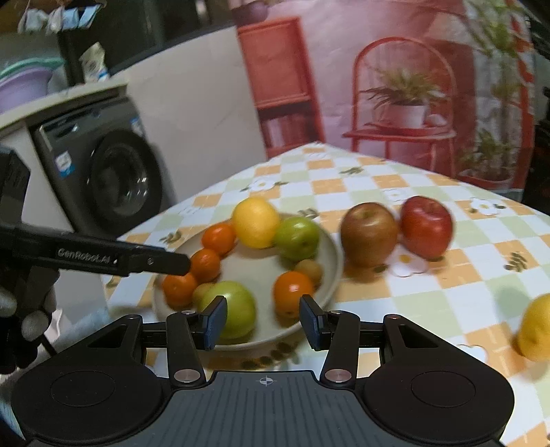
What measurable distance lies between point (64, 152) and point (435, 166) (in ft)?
4.535

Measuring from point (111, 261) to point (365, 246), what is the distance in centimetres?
20.8

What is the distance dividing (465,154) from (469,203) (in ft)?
2.319

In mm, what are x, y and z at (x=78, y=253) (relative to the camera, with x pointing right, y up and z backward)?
(-112, -8, -126)

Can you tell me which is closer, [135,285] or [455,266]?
[455,266]

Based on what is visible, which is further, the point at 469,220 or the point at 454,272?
the point at 469,220

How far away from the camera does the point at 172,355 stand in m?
0.067

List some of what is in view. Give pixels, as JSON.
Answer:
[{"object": "washing machine", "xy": [103, 172]}]

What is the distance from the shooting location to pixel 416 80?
2.060 feet

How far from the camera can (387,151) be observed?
2.654ft

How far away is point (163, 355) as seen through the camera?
21.2 cm

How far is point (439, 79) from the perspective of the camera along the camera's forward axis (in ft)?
1.970

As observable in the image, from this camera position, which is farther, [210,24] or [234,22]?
[210,24]

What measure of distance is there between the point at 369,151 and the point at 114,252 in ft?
2.925

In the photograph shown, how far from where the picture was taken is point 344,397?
1.87 inches

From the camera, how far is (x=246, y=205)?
0.293 meters

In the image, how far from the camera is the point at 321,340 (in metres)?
0.097

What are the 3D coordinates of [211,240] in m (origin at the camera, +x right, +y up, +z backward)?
(-0.062, 0.000, -0.300)
